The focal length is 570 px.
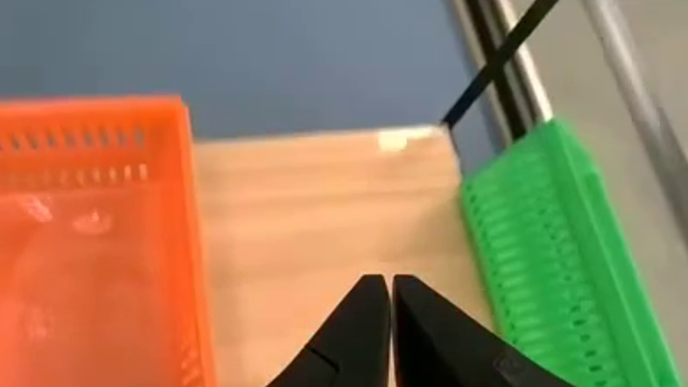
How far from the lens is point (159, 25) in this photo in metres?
0.381

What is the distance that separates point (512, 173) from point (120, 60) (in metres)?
0.248

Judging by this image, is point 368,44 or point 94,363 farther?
point 368,44

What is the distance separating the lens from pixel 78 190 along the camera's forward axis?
0.279m

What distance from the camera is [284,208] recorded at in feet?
1.007

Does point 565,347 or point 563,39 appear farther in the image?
point 563,39

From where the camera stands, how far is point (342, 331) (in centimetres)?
8.0

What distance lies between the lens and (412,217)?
0.324 meters

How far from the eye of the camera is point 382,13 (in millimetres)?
430

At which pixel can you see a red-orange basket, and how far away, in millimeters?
[25,284], 258 millimeters

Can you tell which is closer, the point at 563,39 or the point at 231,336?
the point at 231,336

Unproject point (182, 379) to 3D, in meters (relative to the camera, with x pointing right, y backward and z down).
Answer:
(-0.073, -0.254, 0.083)

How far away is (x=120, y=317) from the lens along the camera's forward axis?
0.262 metres

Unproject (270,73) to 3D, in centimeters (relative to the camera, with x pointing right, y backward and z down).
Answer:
(-4.9, -38.4, -8.0)

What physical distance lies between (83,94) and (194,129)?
6.9cm

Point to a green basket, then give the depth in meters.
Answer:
(560, 277), 0.270 meters

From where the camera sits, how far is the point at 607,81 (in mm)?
1554

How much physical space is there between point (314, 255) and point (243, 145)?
2.90 inches
